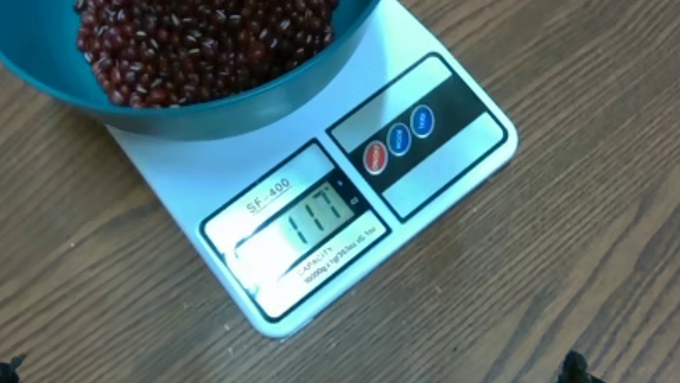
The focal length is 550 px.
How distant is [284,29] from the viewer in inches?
9.42

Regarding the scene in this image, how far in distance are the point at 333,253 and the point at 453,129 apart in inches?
3.22

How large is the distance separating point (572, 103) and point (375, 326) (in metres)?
0.151

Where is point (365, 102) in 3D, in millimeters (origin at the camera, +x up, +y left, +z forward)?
(42, -11, 262)

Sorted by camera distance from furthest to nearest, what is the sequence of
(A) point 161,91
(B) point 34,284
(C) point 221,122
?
1. (B) point 34,284
2. (A) point 161,91
3. (C) point 221,122

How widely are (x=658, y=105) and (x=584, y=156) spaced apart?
0.160 feet

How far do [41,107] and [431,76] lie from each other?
20.4 cm

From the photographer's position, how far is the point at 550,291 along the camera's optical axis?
0.257 m

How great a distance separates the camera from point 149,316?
247 millimetres

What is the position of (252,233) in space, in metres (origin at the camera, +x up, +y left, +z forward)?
(-0.019, 0.040, 0.242)

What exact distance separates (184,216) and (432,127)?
12.2cm

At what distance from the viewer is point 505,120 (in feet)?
0.874

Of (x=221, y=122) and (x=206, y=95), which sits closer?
(x=221, y=122)

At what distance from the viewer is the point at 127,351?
24.2 centimetres

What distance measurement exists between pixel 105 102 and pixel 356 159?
11.6cm

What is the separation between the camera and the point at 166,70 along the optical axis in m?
0.229

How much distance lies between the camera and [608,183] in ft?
0.900

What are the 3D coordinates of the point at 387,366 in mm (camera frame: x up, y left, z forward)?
(-78, -20, 243)

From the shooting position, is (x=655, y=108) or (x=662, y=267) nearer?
(x=662, y=267)

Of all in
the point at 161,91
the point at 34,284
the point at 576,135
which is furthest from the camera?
the point at 576,135

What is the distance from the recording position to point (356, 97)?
0.262m

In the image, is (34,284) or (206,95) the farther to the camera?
(34,284)

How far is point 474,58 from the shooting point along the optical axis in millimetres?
295
